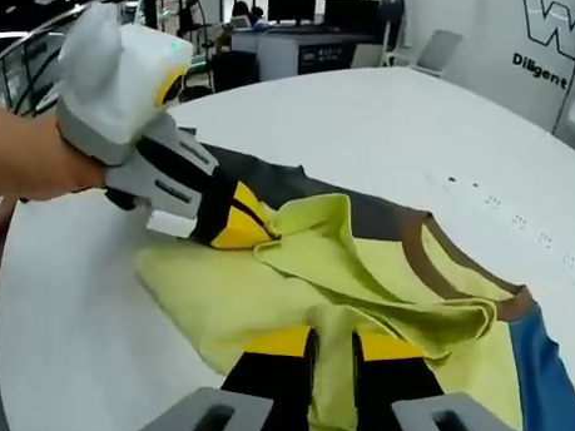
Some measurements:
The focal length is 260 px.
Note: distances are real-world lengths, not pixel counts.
**How far is the spot at (462, 80) located from the spot at (520, 385)? Reply in plain English.**
The distance from the spot at (462, 80) to the spot at (520, 385) is 2.565 m.

**Between the spot at (457, 172) and the spot at (462, 80), what's closest to the camera? Reply in plain English.**
Of the two, the spot at (457, 172) and the spot at (462, 80), the one nearest the camera is the spot at (457, 172).

**camera to the spot at (520, 385) distance pls
Reply in plain English.**
The z-distance from the camera to the spot at (520, 385) is 0.101 m.

